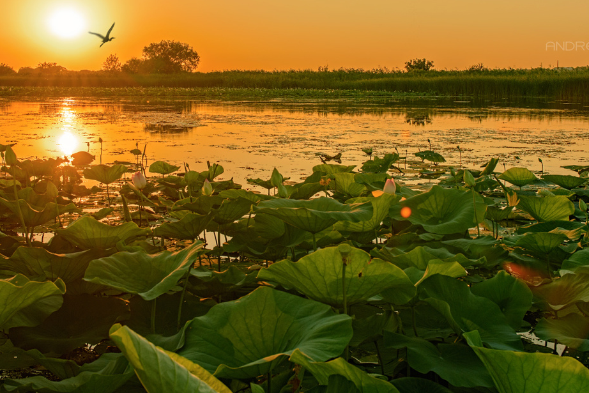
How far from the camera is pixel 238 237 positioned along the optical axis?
195cm

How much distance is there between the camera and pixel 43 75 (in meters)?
38.6

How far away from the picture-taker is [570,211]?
214 centimetres

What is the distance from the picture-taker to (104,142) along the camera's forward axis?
6332 mm

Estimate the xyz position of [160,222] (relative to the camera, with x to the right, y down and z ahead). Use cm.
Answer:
(-76, 14, 310)

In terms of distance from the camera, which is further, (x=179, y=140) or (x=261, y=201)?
(x=179, y=140)

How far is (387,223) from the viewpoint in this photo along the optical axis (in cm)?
238

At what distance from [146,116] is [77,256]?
924 centimetres

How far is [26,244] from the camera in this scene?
2.02 metres

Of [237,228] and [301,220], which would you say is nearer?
[301,220]

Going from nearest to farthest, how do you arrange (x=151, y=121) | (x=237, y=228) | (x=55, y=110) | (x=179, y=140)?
(x=237, y=228)
(x=179, y=140)
(x=151, y=121)
(x=55, y=110)

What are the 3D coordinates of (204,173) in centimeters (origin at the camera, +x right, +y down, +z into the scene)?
(-45, -12, 277)

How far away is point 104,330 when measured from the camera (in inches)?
51.8

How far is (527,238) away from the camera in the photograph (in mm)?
1805

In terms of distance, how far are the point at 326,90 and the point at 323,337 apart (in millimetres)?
25105

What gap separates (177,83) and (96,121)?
21.6m

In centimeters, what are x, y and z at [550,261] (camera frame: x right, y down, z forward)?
(87, 22, 190)

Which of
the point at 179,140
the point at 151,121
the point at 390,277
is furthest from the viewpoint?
the point at 151,121

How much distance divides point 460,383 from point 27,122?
9.47 meters

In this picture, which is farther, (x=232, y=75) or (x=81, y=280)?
(x=232, y=75)

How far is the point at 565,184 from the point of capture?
317 centimetres

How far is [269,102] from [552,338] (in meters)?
14.6

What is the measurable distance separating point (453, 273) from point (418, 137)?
6.04 metres
